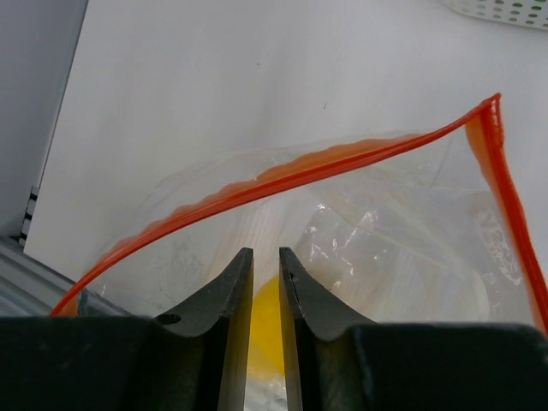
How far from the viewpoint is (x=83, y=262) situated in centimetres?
41.4

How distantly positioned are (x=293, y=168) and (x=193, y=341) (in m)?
0.284

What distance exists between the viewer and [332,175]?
30.8 centimetres

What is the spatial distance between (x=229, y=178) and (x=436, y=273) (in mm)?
210

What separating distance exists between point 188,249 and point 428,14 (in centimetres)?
31.4

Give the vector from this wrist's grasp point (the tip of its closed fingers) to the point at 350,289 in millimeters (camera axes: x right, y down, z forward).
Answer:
(71, 52, 146)

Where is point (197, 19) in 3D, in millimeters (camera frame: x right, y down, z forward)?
(-85, -210, 369)

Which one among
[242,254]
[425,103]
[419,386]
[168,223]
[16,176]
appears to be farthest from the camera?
[16,176]

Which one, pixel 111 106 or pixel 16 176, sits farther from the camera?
pixel 16 176

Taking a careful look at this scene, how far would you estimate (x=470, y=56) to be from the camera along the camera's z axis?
0.269m

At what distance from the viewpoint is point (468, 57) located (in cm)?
26.9

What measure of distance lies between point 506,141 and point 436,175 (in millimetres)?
55

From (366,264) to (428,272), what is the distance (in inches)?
1.99

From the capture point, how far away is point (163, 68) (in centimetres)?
38.1

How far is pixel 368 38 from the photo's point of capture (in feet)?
0.982

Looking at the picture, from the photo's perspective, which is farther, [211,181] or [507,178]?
[211,181]

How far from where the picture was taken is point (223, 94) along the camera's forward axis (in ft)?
1.151

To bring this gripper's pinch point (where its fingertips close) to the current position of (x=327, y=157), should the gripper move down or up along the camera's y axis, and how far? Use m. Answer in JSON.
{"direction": "up", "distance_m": 0.067}

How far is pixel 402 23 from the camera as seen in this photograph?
0.950 ft

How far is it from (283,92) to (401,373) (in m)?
0.322

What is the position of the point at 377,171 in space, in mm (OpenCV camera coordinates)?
(91, -32, 295)

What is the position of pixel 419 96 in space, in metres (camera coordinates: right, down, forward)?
(0.123, -0.095, 0.281)

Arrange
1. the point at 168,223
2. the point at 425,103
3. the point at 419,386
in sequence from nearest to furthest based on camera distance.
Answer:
1. the point at 419,386
2. the point at 425,103
3. the point at 168,223

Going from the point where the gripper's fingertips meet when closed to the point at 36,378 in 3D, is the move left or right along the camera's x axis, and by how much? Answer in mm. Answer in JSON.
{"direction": "left", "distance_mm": 18}

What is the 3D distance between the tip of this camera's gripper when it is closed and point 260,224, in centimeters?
17.2

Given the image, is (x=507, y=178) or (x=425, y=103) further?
(x=425, y=103)

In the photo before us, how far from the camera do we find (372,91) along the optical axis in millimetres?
296
